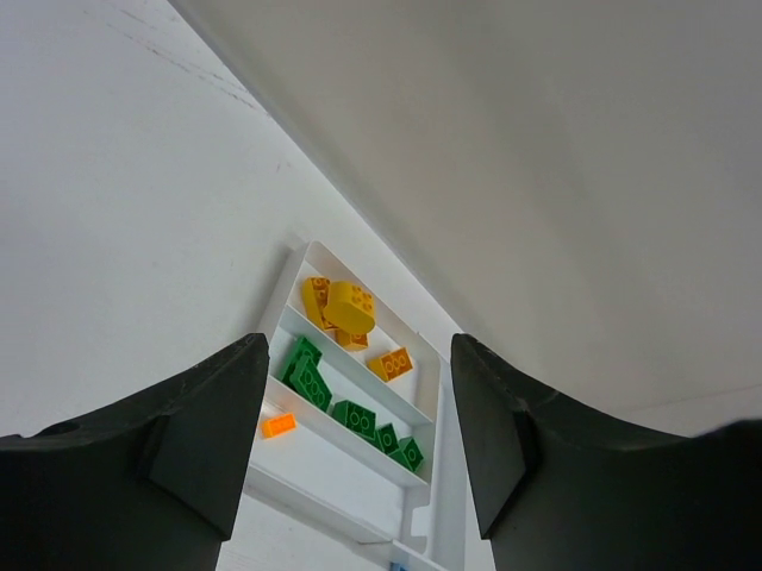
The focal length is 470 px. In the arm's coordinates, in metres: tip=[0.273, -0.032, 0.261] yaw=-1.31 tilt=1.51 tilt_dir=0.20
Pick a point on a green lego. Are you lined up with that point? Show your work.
Green lego: at (358, 419)
Where the gripper would land, going straight down: (55, 471)
Error right in the picture ≈ 0.256 m
Error up in the picture ≈ 0.096 m
Picture right, in the arm's axes = (cos(yaw), sin(yaw)) = (cos(-1.31), sin(-1.31)) = (0.258, -0.966)
Picture up, in the arm's axes = (-sin(yaw), cos(yaw)) = (0.966, 0.258)
Move = error right × picture right + error up × picture up = 0.256 × (0.258, -0.966) + 0.096 × (0.966, 0.258) = (0.159, -0.223) m
New position = tip + move = (0.273, -0.032) + (0.159, -0.223) = (0.432, -0.255) m
Distance to move = √(0.159² + (-0.223)²) = 0.274 m
Lined up (within 0.02 m)? 0.274 ≥ 0.02, so no
